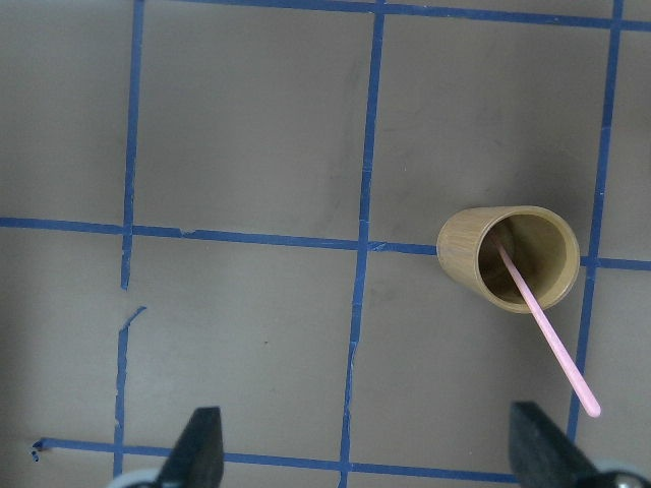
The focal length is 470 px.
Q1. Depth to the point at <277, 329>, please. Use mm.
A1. That's 496mm.

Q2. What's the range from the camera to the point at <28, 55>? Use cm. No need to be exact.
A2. 48cm.

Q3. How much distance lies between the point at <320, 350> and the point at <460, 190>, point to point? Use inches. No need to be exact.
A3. About 9in.

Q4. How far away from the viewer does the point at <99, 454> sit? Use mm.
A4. It's 512mm away.

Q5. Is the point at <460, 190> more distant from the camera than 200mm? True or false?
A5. True.

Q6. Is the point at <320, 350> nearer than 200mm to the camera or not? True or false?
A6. False.

